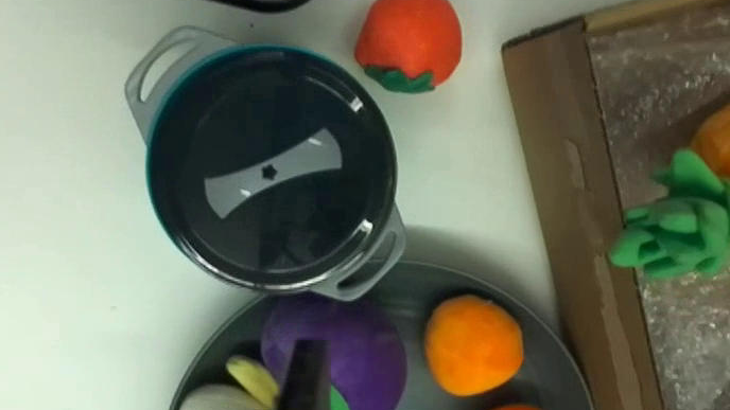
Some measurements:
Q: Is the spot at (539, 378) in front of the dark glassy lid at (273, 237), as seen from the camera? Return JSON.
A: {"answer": false}
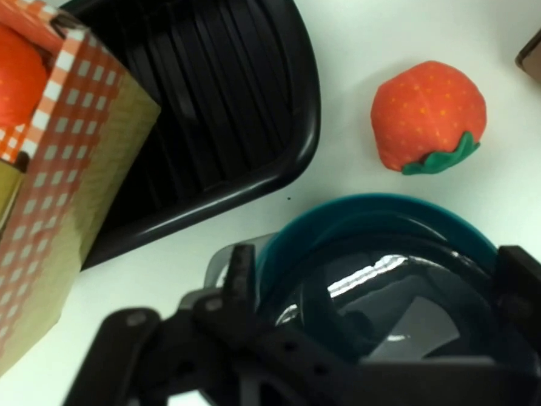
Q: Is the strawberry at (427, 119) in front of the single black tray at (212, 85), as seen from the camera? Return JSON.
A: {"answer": true}
